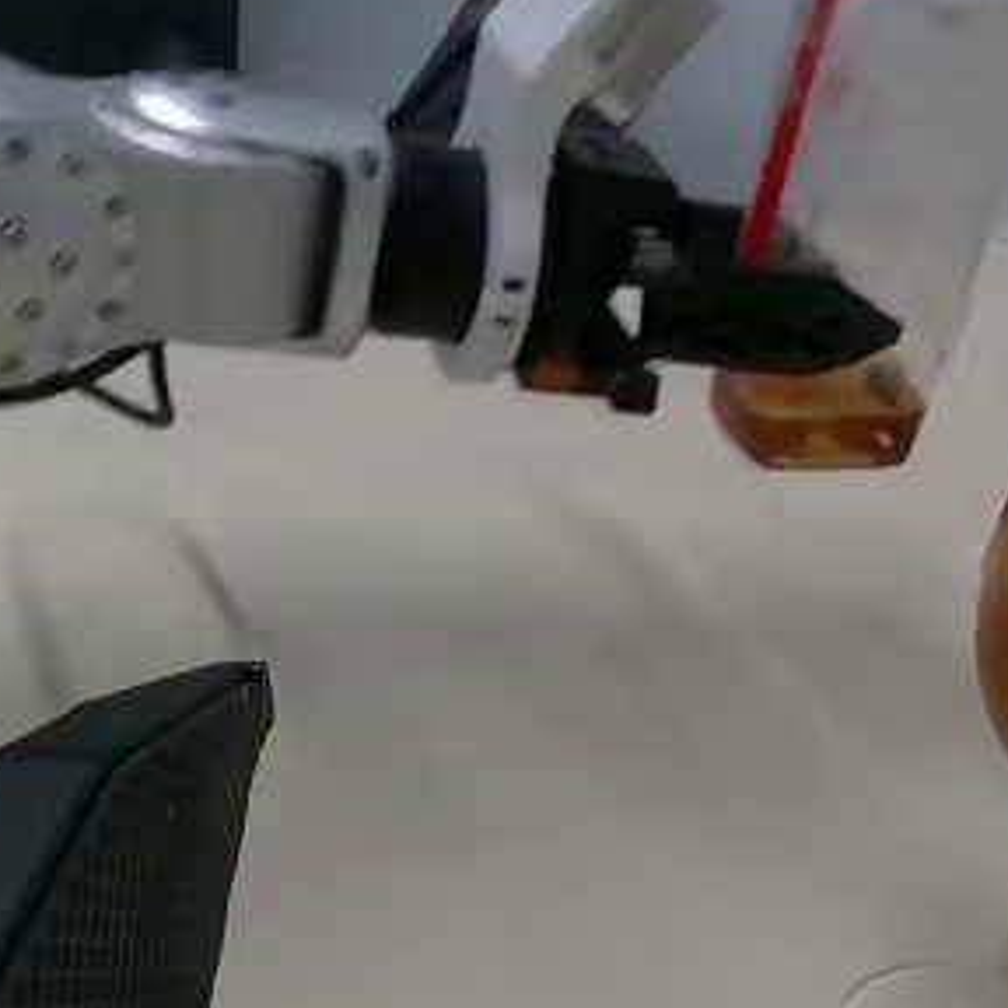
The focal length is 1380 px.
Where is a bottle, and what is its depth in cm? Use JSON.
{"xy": [922, 33], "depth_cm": 31.0}
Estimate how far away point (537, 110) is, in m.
0.285
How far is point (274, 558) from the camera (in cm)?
40.8
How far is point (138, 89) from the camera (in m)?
0.285
